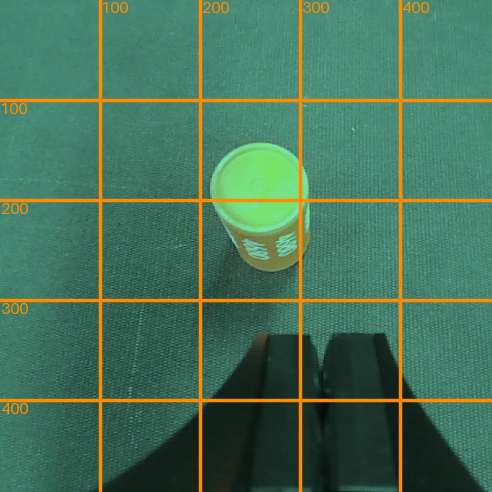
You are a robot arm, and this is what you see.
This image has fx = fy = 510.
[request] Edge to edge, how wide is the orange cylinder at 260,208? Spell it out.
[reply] forty-four millimetres
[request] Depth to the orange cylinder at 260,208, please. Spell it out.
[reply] two hundred thirty-two millimetres
